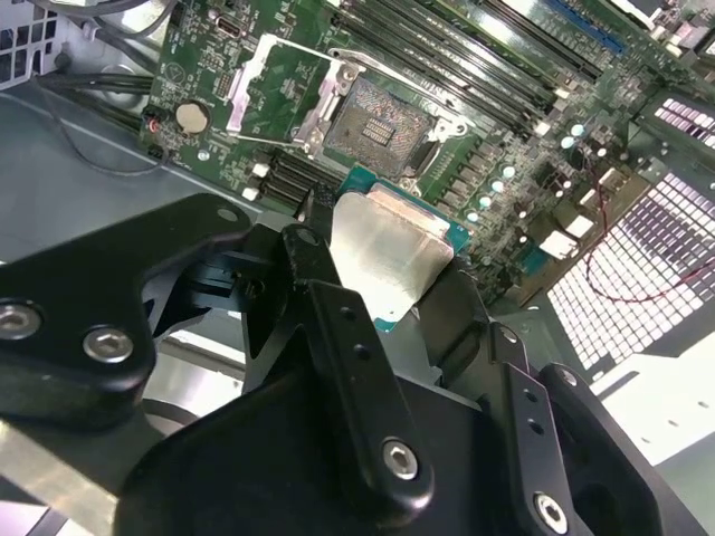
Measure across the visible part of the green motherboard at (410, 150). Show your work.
Real span ~ 32.5 cm
Edges: (150, 150), (627, 150)
Span in the image = 627 - 150 = 477 px
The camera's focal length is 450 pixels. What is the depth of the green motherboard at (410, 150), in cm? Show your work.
Distance from the camera = focal length * real span / span in the image = 450 * 32.5 / 477 = 30.7 cm
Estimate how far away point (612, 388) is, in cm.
24.1
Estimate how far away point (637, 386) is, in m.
0.240
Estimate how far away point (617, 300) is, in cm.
26.6
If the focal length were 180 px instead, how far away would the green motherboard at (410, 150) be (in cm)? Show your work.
Distance from the camera = focal length * real span / span in the image = 180 * 32.5 / 477 = 12.3 cm
